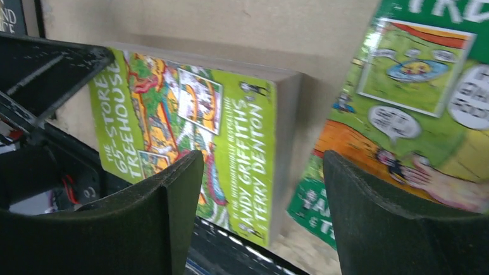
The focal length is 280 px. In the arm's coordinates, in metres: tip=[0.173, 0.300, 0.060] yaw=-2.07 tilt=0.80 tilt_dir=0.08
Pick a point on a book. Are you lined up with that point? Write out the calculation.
Book: at (179, 102)
Spot straight below the gripper: (286, 141)
Error right in the picture ≈ -0.083 m
Error up in the picture ≈ 0.020 m
Picture right, in the arm's axes = (cos(yaw), sin(yaw)) = (cos(-2.07), sin(-2.07)) = (-0.479, -0.878)
Picture up, in the arm's axes = (-sin(yaw), cos(yaw)) = (0.878, -0.479)
Move = error right × picture right + error up × picture up = -0.083 × (-0.479, -0.878) + 0.020 × (0.878, -0.479) = (0.057, 0.063) m
New position = tip + move = (0.173, 0.300) + (0.057, 0.063) = (0.230, 0.363) m
Length of the move = √(0.057² + 0.063²) = 0.085 m
Lined up (within 0.02 m)? 0.085 ≥ 0.02, so no
